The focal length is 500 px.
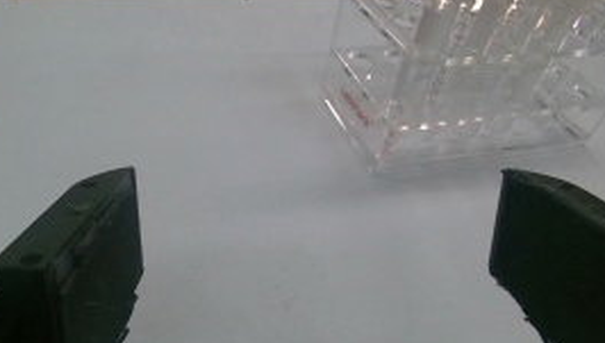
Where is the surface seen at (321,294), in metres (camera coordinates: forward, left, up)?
(0.212, -0.008, -0.053)

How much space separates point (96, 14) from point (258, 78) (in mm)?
141

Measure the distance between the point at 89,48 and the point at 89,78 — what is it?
3.7 cm

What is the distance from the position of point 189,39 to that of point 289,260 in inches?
8.10

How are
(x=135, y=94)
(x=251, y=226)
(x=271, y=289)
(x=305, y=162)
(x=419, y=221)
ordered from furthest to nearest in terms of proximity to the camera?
(x=135, y=94), (x=305, y=162), (x=419, y=221), (x=251, y=226), (x=271, y=289)

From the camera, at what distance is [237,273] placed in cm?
21.3

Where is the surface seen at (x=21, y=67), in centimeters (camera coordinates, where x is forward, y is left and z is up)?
(30.3, 17.9, 6.7)

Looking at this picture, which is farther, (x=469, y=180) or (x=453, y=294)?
(x=469, y=180)

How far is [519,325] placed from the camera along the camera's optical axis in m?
0.217

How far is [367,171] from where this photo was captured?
0.914 feet

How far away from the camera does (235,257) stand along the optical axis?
21.9 centimetres

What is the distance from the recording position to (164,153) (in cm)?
26.3

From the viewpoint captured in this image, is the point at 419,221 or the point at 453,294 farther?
the point at 419,221

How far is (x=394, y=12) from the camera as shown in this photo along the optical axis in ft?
0.881

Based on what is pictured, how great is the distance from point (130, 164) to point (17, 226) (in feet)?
0.207

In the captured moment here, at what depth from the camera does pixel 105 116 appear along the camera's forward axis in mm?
278

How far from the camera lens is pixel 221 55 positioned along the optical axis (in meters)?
0.348
